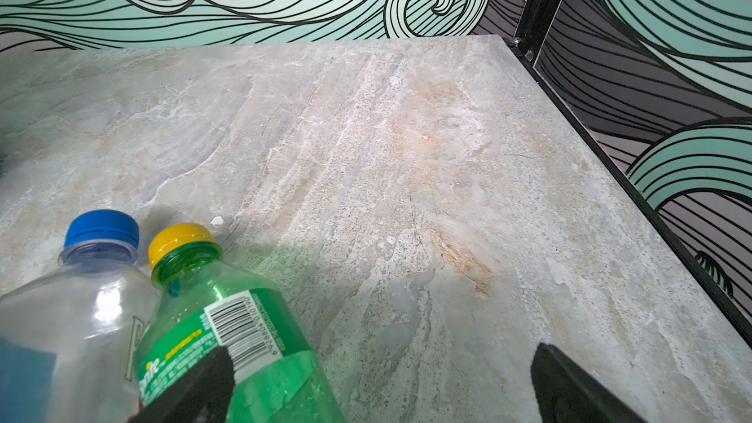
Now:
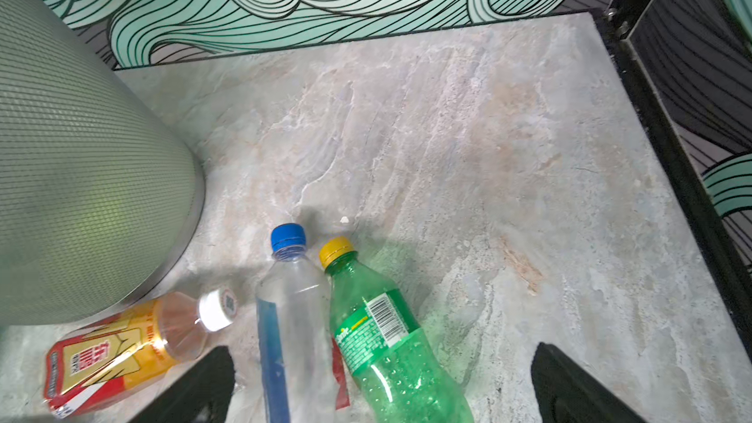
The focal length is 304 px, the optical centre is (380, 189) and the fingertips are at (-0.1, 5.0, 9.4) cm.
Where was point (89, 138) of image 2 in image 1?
out of view
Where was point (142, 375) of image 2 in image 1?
out of view
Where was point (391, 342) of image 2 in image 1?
[244, 373]
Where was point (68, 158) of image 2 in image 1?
out of view
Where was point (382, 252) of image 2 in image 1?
[269, 260]
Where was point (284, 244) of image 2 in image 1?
[87, 237]
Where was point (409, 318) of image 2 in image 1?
[291, 334]
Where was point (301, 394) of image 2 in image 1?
out of view
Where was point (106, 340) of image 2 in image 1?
out of view
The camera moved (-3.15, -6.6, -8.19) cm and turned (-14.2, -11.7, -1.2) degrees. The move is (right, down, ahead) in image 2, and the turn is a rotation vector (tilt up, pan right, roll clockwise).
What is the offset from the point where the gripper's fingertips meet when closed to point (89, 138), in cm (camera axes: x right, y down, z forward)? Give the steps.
In image 1: out of view, so can't triangulate
Estimated depth ≈ 21.5 cm
Right of the camera ≈ -20.7 cm
Down from the camera ≈ -3.4 cm
From the fingertips = (right, down, depth) − fingertips = (-20.7, -3.4, 21.5) − (-0.1, 5.0, 9.4) = (-20.6, -8.4, 12.1) cm
If I closed now, would that point be between the fingertips? no
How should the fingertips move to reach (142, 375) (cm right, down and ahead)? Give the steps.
In image 1: out of view, so can't triangulate
Estimated depth ≈ 23.1 cm
Right of the camera ≈ -18.2 cm
Down from the camera ≈ 13.3 cm
From the fingertips = (right, down, depth) − fingertips = (-18.2, 13.3, 23.1) − (-0.1, 5.0, 9.4) = (-18.1, 8.3, 13.7) cm
If I closed now, would that point be between the fingertips? no
